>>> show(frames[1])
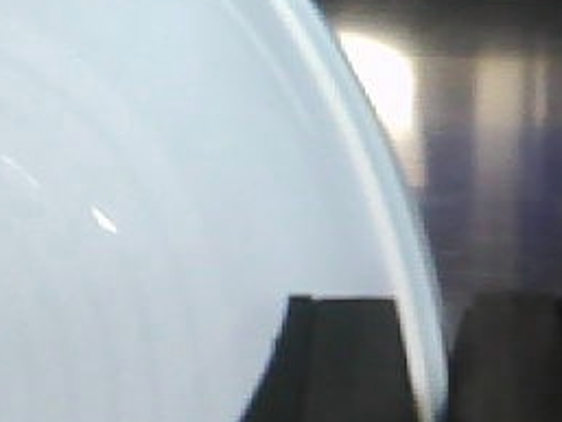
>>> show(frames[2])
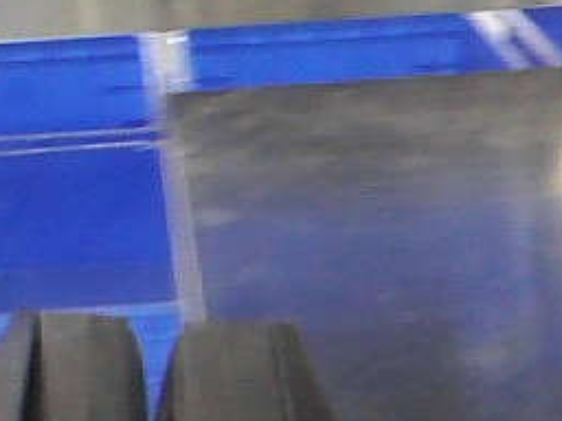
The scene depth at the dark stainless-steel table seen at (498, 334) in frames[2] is 50.3 cm.
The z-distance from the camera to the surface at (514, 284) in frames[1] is 44.1 cm.
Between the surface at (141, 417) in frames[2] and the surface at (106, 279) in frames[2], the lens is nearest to the surface at (141, 417) in frames[2].
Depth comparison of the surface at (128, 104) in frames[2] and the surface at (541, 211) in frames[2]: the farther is the surface at (128, 104) in frames[2].
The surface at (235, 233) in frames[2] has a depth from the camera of 57.5 cm.
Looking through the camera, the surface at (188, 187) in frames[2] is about 61.9 cm away.
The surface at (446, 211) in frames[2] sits 60.0 cm from the camera.
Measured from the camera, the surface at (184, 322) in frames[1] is 15.3 cm away.
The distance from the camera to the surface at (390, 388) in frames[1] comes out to 9.9 cm.
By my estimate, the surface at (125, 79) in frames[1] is 14.9 cm from the camera.
